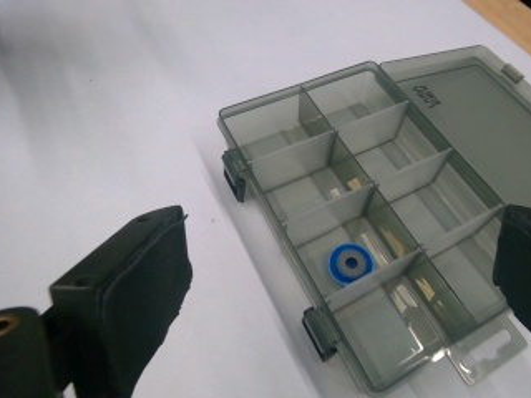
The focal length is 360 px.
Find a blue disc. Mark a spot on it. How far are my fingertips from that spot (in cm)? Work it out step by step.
Where the fingertips would meet: at (336, 220), depth: about 11.2 cm
Blue disc: at (350, 266), depth: about 23.2 cm
Forward = object depth - fingertip depth = 23.2 - 11.2 = 12.0 cm
Right of the fingertips: about 1.9 cm
Down from the fingertips: about 3.7 cm
Total distance = sqrt(forward^2 + right^2 + down^2) = sqrt(12.0^2 + 1.9^2 + 3.7^2) = 12.7 cm
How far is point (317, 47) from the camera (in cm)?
35.3
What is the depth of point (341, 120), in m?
0.303
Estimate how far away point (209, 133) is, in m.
0.289
